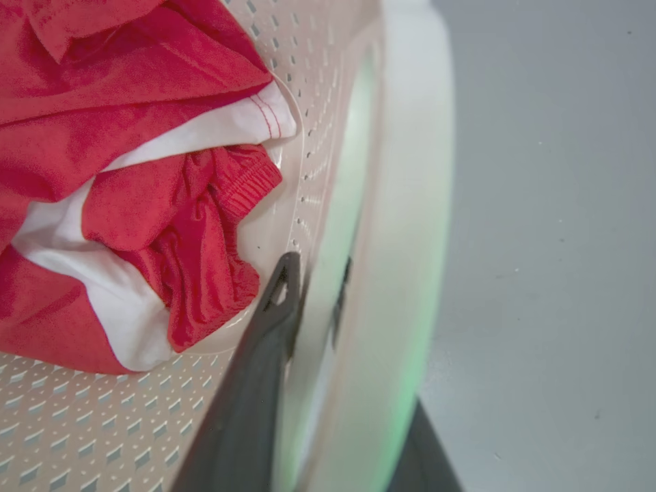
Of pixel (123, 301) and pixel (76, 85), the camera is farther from pixel (123, 301).
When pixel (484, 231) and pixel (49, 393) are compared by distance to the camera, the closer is pixel (49, 393).
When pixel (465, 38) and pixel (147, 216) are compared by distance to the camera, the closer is pixel (147, 216).
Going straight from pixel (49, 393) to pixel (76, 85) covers 16.2 centimetres.
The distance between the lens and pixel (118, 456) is 15.4 centimetres.
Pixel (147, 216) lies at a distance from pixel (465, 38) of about 24.6 centimetres.
